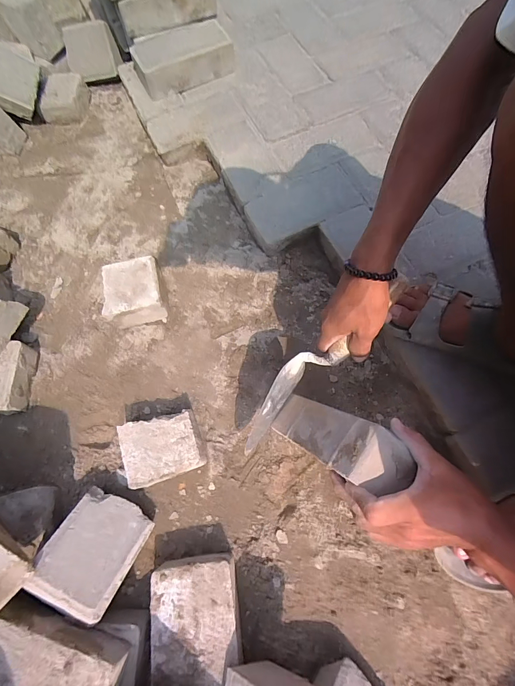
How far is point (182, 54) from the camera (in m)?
0.707
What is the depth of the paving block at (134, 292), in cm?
61.9
